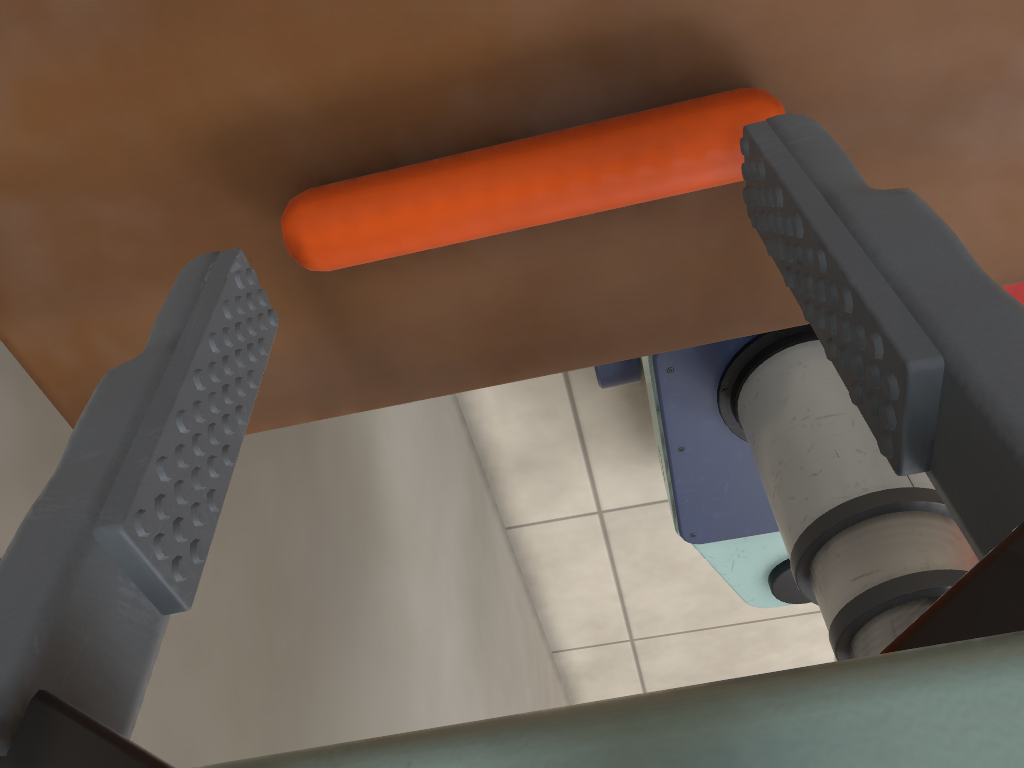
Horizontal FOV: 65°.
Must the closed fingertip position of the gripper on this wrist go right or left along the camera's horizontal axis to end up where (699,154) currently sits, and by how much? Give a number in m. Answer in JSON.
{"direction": "right", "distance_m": 0.037}

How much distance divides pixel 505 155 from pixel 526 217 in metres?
0.012

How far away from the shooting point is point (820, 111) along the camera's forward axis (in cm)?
15.9

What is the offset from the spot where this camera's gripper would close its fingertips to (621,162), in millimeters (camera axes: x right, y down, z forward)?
(23, -15, 15)

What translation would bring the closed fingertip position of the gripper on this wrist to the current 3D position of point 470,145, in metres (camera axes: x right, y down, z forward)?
(-0.005, -0.022, 0.029)

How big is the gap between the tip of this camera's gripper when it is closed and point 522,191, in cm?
2.2

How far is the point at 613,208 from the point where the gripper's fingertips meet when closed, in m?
0.034

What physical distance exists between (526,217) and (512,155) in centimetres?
1.2

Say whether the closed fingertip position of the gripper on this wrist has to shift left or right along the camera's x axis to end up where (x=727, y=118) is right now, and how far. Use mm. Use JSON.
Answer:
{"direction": "right", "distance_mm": 42}

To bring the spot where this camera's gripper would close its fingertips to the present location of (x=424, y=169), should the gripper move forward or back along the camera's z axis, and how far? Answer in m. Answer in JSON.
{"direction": "forward", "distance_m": 0.022}

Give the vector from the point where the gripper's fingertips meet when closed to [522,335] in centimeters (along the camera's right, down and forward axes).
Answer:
(0.5, 1.4, 5.9)

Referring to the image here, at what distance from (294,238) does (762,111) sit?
9.0cm

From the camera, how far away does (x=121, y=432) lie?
0.320 ft

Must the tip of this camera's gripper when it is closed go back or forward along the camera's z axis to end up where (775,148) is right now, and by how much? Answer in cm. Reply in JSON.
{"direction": "back", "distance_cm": 1.8}

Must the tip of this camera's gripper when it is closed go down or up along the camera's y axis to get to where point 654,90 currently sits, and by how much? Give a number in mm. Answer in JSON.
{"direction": "up", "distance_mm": 31}

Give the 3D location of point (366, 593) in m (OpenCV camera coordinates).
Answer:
(-0.124, 0.179, 0.691)

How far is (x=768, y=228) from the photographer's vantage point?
0.117m

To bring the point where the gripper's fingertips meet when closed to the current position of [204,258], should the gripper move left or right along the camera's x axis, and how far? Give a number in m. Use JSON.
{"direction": "left", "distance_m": 0.046}

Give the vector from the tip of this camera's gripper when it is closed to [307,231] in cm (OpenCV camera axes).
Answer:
(-3.6, -0.4, 2.3)

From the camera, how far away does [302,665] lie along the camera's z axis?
0.545 m
